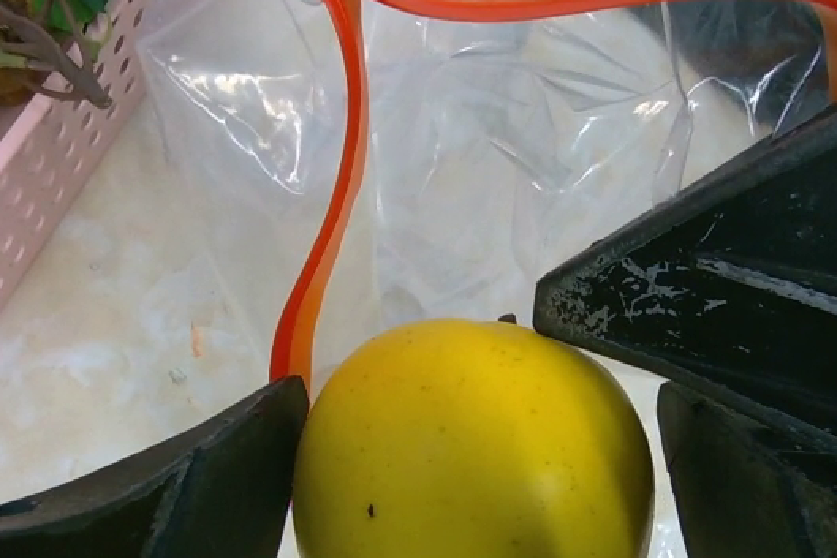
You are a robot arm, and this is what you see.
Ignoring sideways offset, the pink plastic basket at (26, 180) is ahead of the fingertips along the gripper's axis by 9.8cm.
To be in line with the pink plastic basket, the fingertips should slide 16.8cm to the left.
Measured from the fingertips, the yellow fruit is 4.8cm away.
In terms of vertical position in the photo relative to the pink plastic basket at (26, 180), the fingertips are further down.
